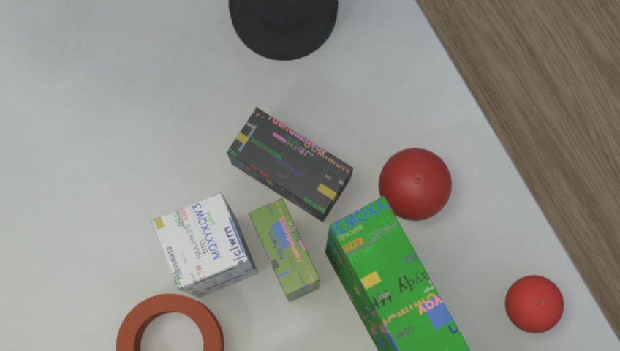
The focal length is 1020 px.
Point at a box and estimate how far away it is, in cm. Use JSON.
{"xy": [285, 250], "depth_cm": 99.2}
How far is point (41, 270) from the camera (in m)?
1.163
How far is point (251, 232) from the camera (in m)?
1.170
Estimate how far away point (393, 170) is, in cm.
111.4
